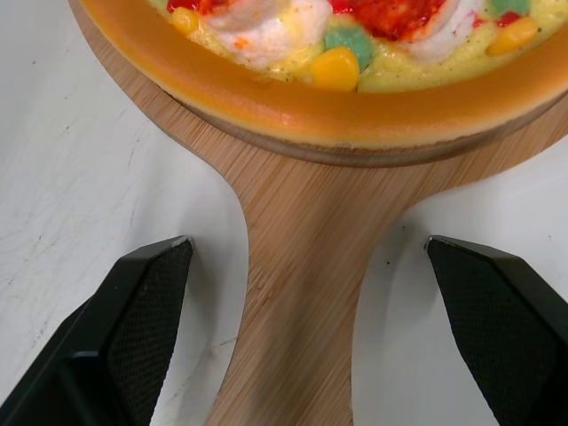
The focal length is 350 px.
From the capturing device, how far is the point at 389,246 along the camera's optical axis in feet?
0.33

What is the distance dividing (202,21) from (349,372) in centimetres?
9.9

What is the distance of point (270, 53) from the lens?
8.4cm

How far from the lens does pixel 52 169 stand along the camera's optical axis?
0.12 meters

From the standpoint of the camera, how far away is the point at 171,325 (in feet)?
0.27

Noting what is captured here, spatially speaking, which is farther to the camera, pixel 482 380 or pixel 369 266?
pixel 369 266

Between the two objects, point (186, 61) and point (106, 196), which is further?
point (106, 196)

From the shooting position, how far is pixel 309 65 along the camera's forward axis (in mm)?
84

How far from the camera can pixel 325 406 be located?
0.09 m

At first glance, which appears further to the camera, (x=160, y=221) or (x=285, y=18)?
(x=160, y=221)

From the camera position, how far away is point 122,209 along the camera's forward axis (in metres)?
0.11

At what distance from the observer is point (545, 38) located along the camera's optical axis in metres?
0.08

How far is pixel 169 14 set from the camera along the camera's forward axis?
9.0 centimetres

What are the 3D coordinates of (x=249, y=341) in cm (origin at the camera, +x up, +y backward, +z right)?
(-3.5, -9.6, -1.0)

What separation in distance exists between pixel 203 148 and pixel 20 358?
8.5cm

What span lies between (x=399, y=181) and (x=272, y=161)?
38 millimetres

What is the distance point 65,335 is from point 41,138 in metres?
0.09

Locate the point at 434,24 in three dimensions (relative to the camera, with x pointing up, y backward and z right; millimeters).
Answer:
(44, -80, 35)

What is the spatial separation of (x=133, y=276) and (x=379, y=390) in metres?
0.07

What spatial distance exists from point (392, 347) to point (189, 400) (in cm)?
5.9

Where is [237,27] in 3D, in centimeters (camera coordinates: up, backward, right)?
(4.6, -8.4, -1.1)
